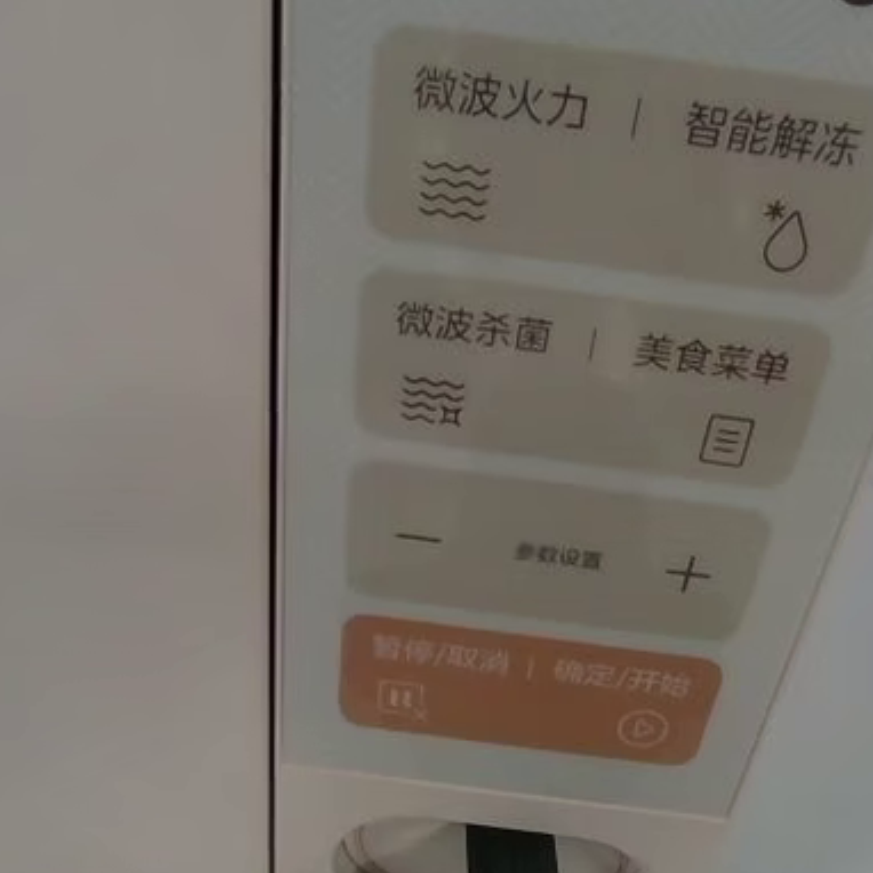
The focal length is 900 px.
* **est. length of the orange key located at (526, 693) (inches):** 2.3
* **sensor-to-orange key located at (526, 693) distance (inches):** 5.6
* **the button located at (401, 849) distance from lens (inches):** 6.4
